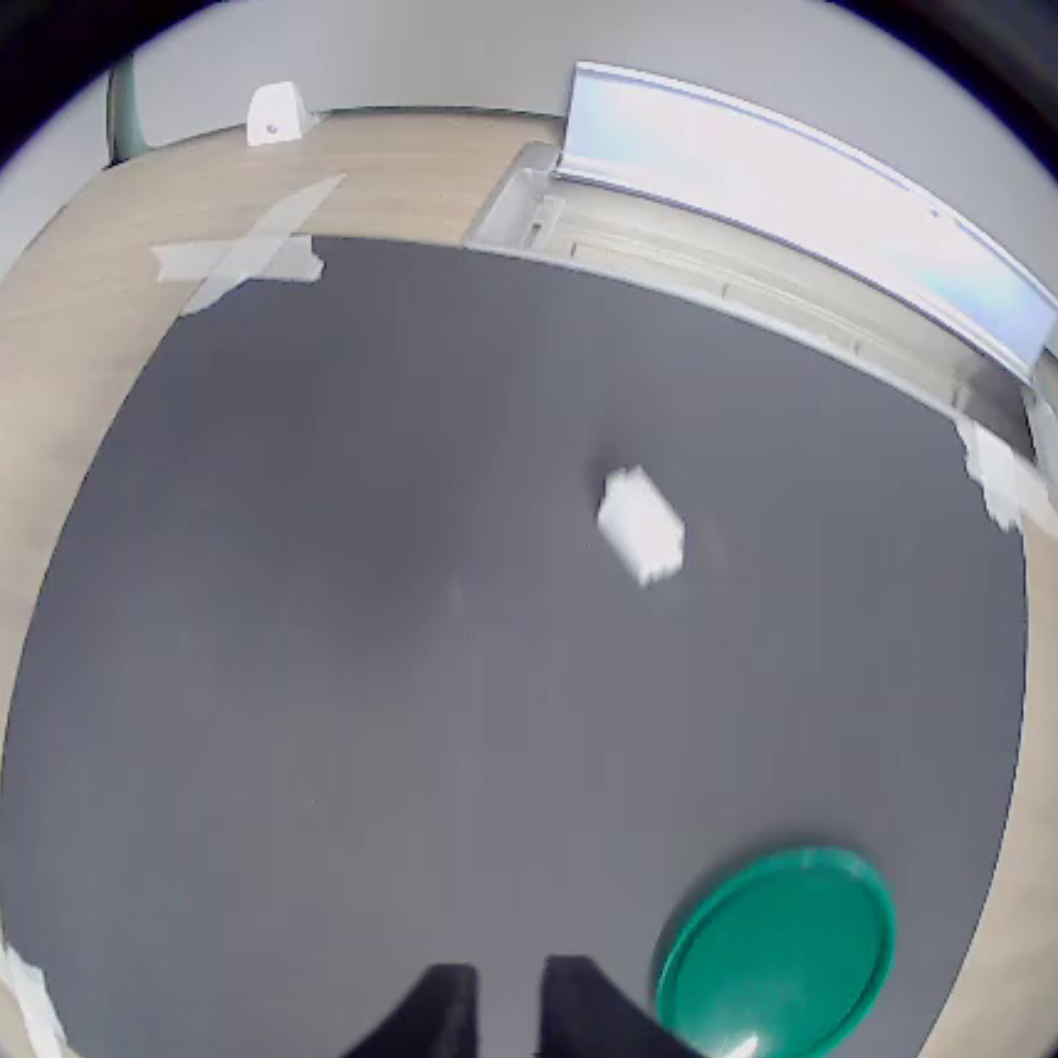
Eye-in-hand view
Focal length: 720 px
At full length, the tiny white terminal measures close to 1.3 in.
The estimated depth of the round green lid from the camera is 7.0 in.
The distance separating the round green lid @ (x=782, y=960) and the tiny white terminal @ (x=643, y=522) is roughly 5.7 in.
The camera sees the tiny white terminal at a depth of 7.7 in.
